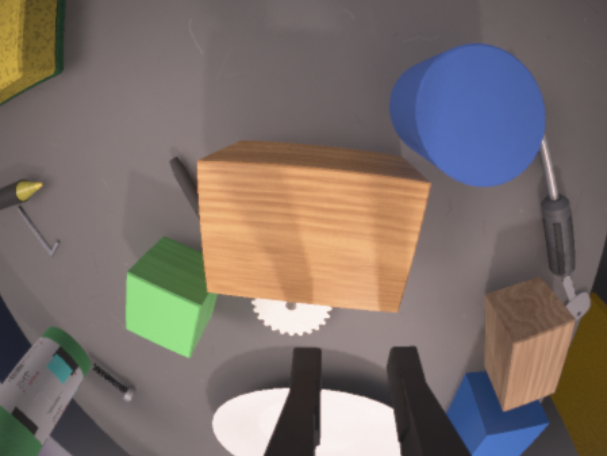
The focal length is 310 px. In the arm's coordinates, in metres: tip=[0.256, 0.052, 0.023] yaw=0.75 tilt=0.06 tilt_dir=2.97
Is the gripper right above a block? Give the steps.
Block: at (310, 223)
Going straight down, the gripper lands at: (350, 265)
Offset right in the image ≈ -0.016 m
Offset up in the image ≈ 0.042 m
Image right, in the arm's axes = (cos(yaw), sin(yaw)) = (cos(0.75), sin(0.75)) = (0.732, 0.682)
Image up, in the arm's axes = (-sin(yaw), cos(yaw)) = (-0.682, 0.732)
Move = offset right × image right + offset up × image up = -0.016 × (0.732, 0.682) + 0.042 × (-0.682, 0.732) = (-0.040, 0.020) m
Goal = tip + move = (0.256, 0.052) + (-0.040, 0.020) = (0.216, 0.072) m
Distance to move = √((-0.040)² + 0.020²) = 0.045 m
Lined up (within 0.02 m)? 0.045 ≥ 0.02, so no
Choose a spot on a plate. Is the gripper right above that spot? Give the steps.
Plate: at (342, 432)
Going straight down, the gripper lands at: (350, 265)
Offset right in the image ≈ 0.002 m
Offset up in the image ≈ -0.156 m
Image right, in the arm's axes = (cos(yaw), sin(yaw)) = (cos(0.75), sin(0.75)) = (0.732, 0.682)
Image up, in the arm's axes = (-sin(yaw), cos(yaw)) = (-0.682, 0.732)
Move = offset right × image right + offset up × image up = 0.002 × (0.732, 0.682) + (-0.156) × (-0.682, 0.732) = (0.108, -0.113) m
Goal = tip + move = (0.256, 0.052) + (0.108, -0.113) = (0.364, -0.061) m
Distance to move = √(0.108² + (-0.113)²) = 0.156 m
Lined up (within 0.02 m)? 0.156 ≥ 0.02, so no
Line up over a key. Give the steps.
Key: at (575, 299)
Going straight down, the gripper lands at: (350, 265)
Offset right in the image ≈ 0.154 m
Offset up in the image ≈ -0.020 m
Image right, in the arm's axes = (cos(yaw), sin(yaw)) = (cos(0.75), sin(0.75)) = (0.732, 0.682)
Image up, in the arm's axes = (-sin(yaw), cos(yaw)) = (-0.682, 0.732)
Move = offset right × image right + offset up × image up = 0.154 × (0.732, 0.682) + (-0.020) × (-0.682, 0.732) = (0.126, 0.090) m
Goal = tip + move = (0.256, 0.052) + (0.126, 0.090) = (0.382, 0.142) m
Distance to move = √(0.126² + 0.090²) = 0.155 m
Lined up already (within 0.02 m)? 0.155 ≥ 0.02, so no
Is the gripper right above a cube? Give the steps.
Cube: at (169, 297)
Going straight down, the gripper lands at: (350, 265)
Offset right in the image ≈ -0.079 m
Offset up in the image ≈ 0.005 m, ignoring height (the point only appears below the landing spot because of the viewpoint)
Image right, in the arm's axes = (cos(yaw), sin(yaw)) = (cos(0.75), sin(0.75)) = (0.732, 0.682)
Image up, in the arm's axes = (-sin(yaw), cos(yaw)) = (-0.682, 0.732)
Move = offset right × image right + offset up × image up = -0.079 × (0.732, 0.682) + 0.005 × (-0.682, 0.732) = (-0.061, -0.050) m
Goal = tip + move = (0.256, 0.052) + (-0.061, -0.050) = (0.195, 0.002) m
Distance to move = √((-0.061)² + (-0.050)²) = 0.079 m
Lined up (within 0.02 m)? 0.079 ≥ 0.02, so no
